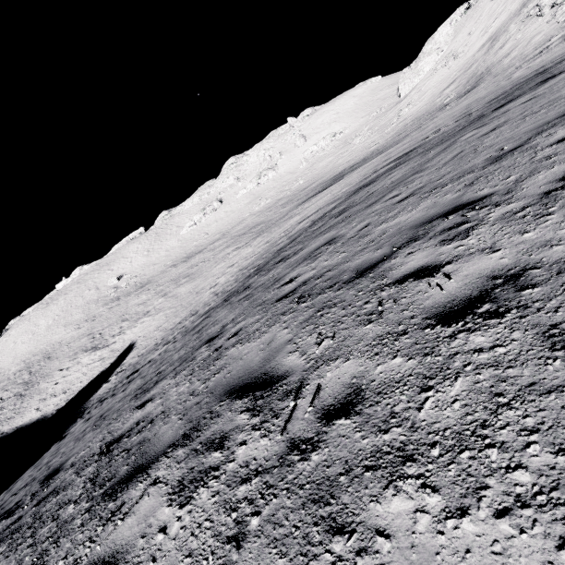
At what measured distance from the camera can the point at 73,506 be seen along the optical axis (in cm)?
380

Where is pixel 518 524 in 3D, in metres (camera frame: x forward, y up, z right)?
(1.22, -1.01, 0.98)

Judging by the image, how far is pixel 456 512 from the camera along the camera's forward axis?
4.50 ft

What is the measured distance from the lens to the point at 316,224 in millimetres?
14744

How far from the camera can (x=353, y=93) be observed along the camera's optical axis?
235 feet

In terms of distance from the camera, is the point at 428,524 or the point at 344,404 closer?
the point at 428,524

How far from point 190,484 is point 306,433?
121 centimetres

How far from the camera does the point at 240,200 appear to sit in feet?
225

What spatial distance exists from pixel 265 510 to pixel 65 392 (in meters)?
35.7

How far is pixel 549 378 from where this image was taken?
1.64 metres

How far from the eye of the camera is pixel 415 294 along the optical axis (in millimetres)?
3192

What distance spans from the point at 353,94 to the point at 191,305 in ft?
228

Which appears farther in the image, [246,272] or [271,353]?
[246,272]

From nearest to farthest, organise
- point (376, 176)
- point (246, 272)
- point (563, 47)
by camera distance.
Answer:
point (376, 176) → point (246, 272) → point (563, 47)

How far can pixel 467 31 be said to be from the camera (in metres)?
46.1

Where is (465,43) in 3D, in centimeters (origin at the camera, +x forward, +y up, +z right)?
(4466, 3639, 2795)

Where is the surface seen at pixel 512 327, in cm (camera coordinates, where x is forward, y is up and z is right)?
(210, -32, 165)

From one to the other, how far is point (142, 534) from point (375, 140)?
5329 centimetres

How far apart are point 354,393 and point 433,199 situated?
504 cm

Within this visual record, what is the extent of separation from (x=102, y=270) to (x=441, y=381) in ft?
266

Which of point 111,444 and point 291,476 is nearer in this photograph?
point 291,476

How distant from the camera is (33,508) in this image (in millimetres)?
4934

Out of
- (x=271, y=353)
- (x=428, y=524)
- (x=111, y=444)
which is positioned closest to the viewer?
(x=428, y=524)
